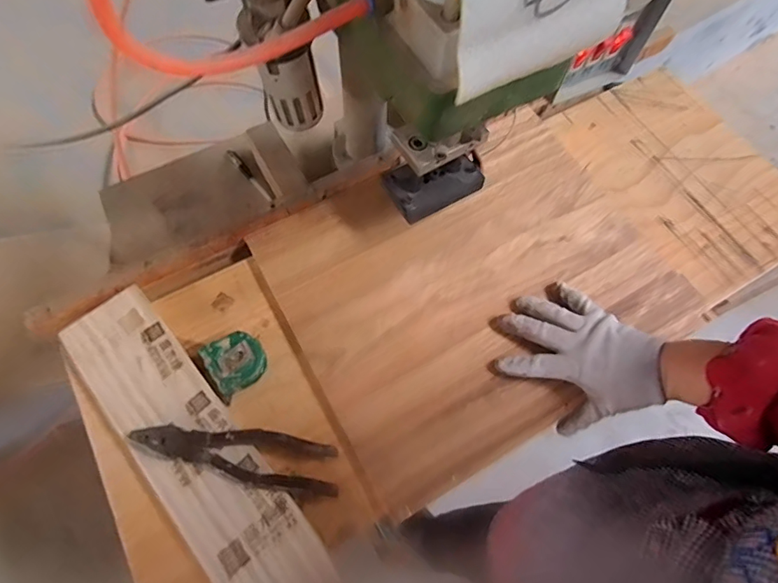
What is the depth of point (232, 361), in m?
0.480
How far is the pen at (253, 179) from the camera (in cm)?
73.8
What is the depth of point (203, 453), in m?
0.446
